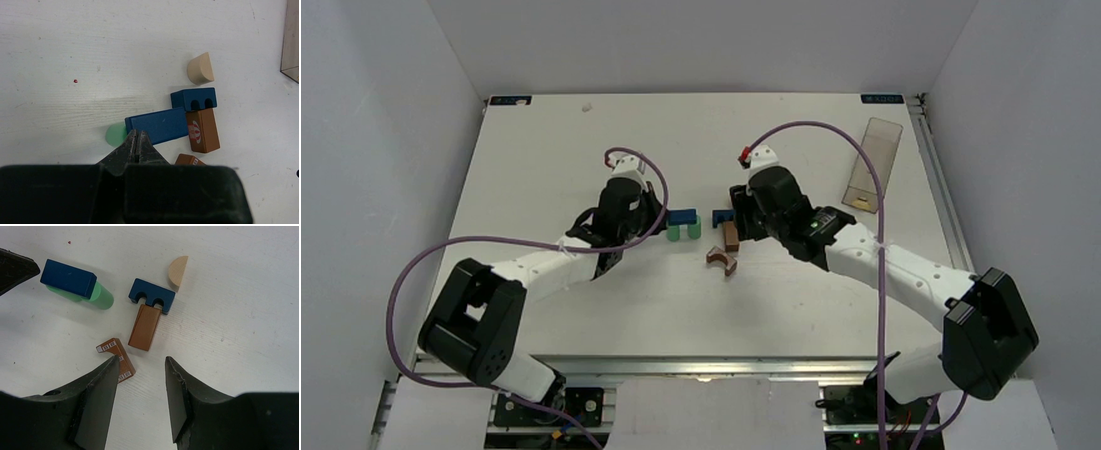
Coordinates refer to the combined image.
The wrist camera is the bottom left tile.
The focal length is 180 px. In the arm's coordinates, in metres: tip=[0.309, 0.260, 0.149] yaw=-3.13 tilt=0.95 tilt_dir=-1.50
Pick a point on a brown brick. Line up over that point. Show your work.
Brown brick: pixel (145, 327)
Going straight down, the gripper lands at: (152, 356)
Error right in the picture ≈ -0.008 m
Error up in the picture ≈ 0.041 m
Picture right, in the arm's axes = (cos(yaw), sin(yaw)) = (cos(-3.13), sin(-3.13)) = (-1.000, -0.012)
Picture up, in the arm's axes = (-sin(yaw), cos(yaw)) = (0.012, -1.000)
Move = error right × picture right + error up × picture up = -0.008 × (-1.000, -0.012) + 0.041 × (0.012, -1.000) = (0.008, -0.041) m
Target = tip + move = (0.309, 0.260) + (0.008, -0.041) = (0.317, 0.219) m
Length of the move = √(0.008² + (-0.041)²) = 0.042 m
Lined up to begin with (within 0.02 m)? 0.042 ≥ 0.02, so no
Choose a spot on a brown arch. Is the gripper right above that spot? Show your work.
Brown arch: pixel (111, 349)
Going straight down, the gripper lands at: (152, 356)
Error right in the picture ≈ -0.054 m
Error up in the picture ≈ 0.012 m
Picture right, in the arm's axes = (cos(yaw), sin(yaw)) = (cos(-3.13), sin(-3.13)) = (-1.000, -0.012)
Picture up, in the arm's axes = (-sin(yaw), cos(yaw)) = (0.012, -1.000)
Move = error right × picture right + error up × picture up = -0.054 × (-1.000, -0.012) + 0.012 × (0.012, -1.000) = (0.054, -0.011) m
Target = tip + move = (0.309, 0.260) + (0.054, -0.011) = (0.363, 0.249) m
Length of the move = √(0.054² + (-0.011)²) = 0.055 m
Lined up (within 0.02 m)? 0.055 ≥ 0.02, so no
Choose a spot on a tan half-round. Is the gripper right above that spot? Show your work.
Tan half-round: pixel (178, 272)
Going straight down, the gripper lands at: (152, 356)
Error right in the picture ≈ 0.036 m
Error up in the picture ≈ 0.117 m
Picture right, in the arm's axes = (cos(yaw), sin(yaw)) = (cos(-3.13), sin(-3.13)) = (-1.000, -0.012)
Picture up, in the arm's axes = (-sin(yaw), cos(yaw)) = (0.012, -1.000)
Move = error right × picture right + error up × picture up = 0.036 × (-1.000, -0.012) + 0.117 × (0.012, -1.000) = (-0.035, -0.117) m
Target = tip + move = (0.309, 0.260) + (-0.035, -0.117) = (0.274, 0.143) m
Length of the move = √((-0.035)² + (-0.117)²) = 0.122 m
Lined up (within 0.02 m)? 0.122 ≥ 0.02, so no
